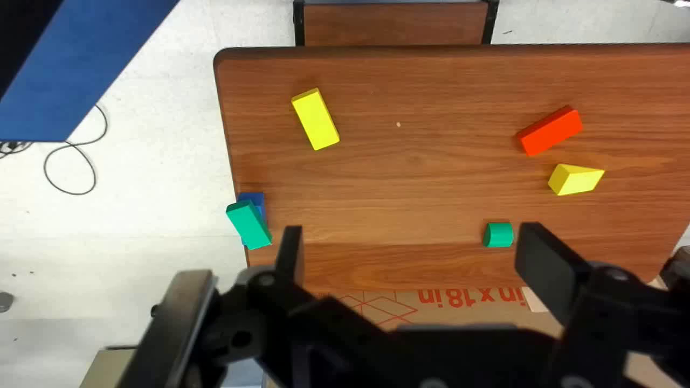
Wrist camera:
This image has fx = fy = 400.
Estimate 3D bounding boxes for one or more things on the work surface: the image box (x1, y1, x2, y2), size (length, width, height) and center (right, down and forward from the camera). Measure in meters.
1. red rectangular block: [517, 106, 582, 156]; [0.060, 0.031, 0.015]; [0.224, -0.070, 0.435] m
2. yellow rectangular block: [548, 164, 605, 196]; [0.048, 0.031, 0.025]; [0.269, -0.019, 0.467] m

